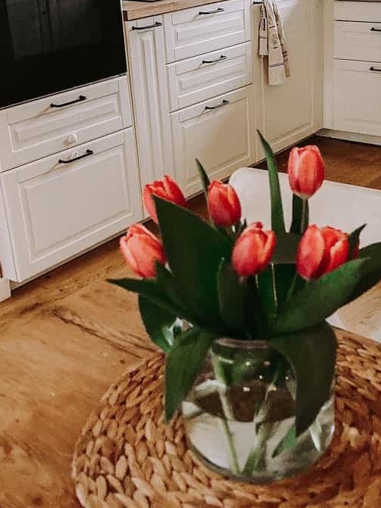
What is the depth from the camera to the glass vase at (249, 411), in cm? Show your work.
Edge pixels: (182, 411), (335, 411)
Real size parallel to the image plane ≈ 14.5 cm
Apparent size = 335 - 182 = 153 px
Focal length ≈ 730 px
Distance = focal length * real size / apparent size = 730 * 14.5 / 153 = 69.2 cm
